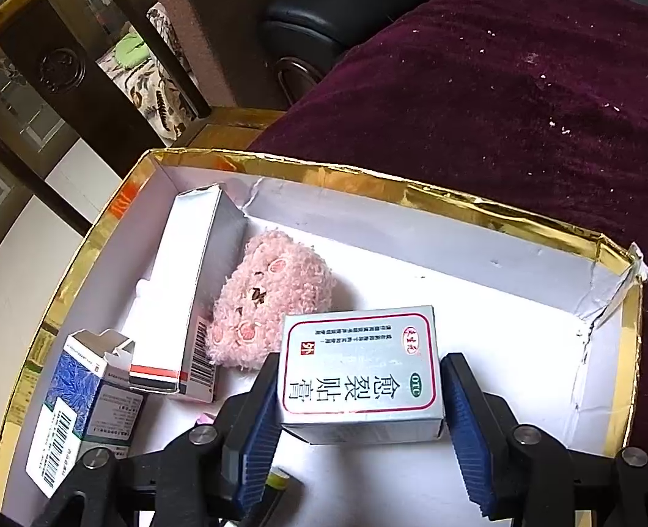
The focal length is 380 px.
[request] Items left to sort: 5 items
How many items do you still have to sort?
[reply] 5 items
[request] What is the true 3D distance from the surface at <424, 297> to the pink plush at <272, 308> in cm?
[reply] As the crow flies, the surface at <424, 297> to the pink plush at <272, 308> is 5.9 cm.
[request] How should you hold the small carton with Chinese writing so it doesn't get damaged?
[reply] Grip its sides gently, without crushing it.
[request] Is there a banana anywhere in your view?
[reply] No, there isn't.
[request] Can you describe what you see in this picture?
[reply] My gripper's two jaws are around a small white carton with Chinese writing, above a gold-edged white box holding a fluffy pink plush and other small cartons, with a dark purple fabric surface behind it.
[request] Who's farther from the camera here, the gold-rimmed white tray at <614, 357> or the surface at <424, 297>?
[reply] Of the gold-rimmed white tray at <614, 357> and the surface at <424, 297>, the camera is farther from the surface at <424, 297>.
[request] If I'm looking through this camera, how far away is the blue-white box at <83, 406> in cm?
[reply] From the viewpoint of this photo, the blue-white box at <83, 406> is 12.2 cm away.
